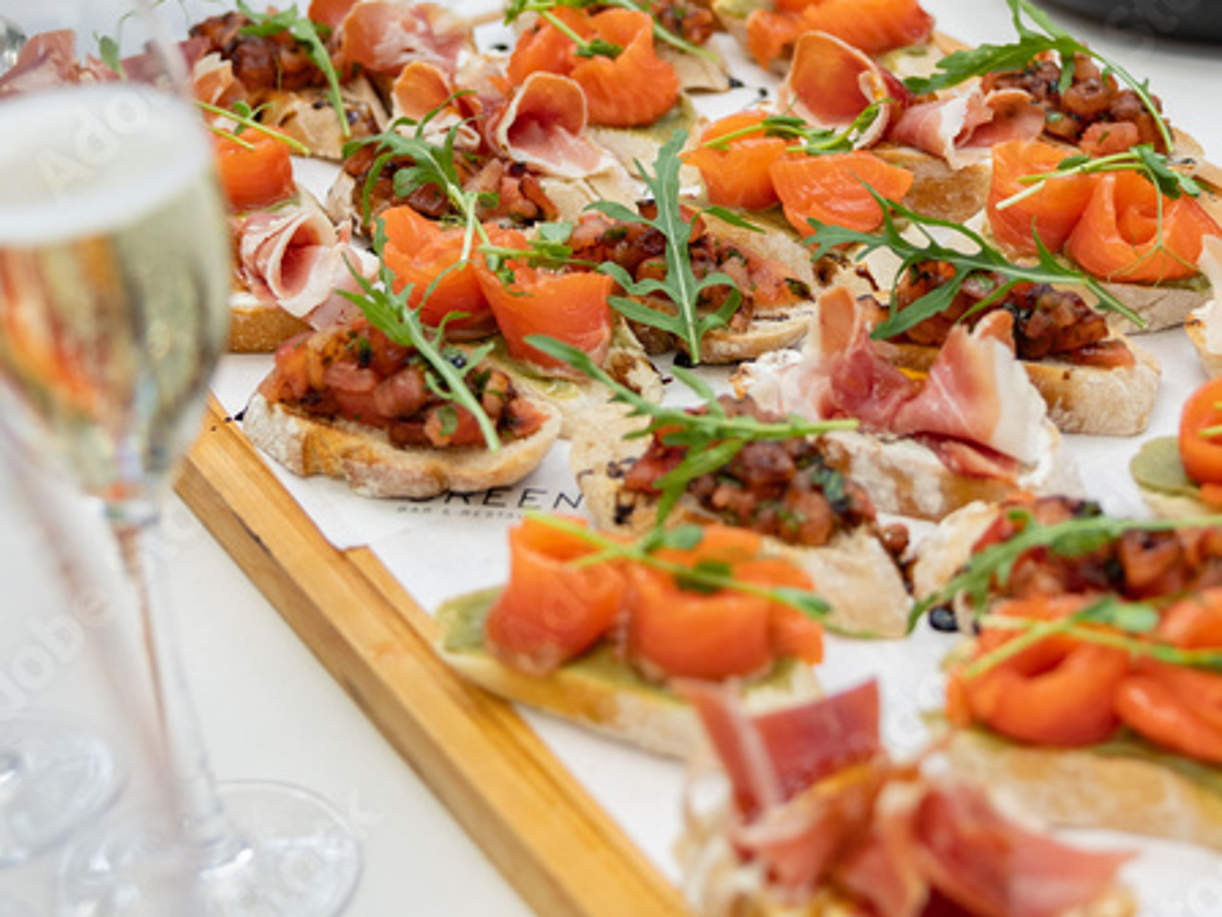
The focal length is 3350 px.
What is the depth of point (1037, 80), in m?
1.008
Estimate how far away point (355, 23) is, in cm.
107.7
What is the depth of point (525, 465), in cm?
85.6
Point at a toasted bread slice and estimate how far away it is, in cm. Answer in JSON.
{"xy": [1174, 792], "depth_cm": 72.7}
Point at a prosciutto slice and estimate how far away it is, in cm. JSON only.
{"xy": [887, 828], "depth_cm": 69.4}
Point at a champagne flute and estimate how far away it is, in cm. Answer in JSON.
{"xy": [113, 405], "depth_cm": 63.3}
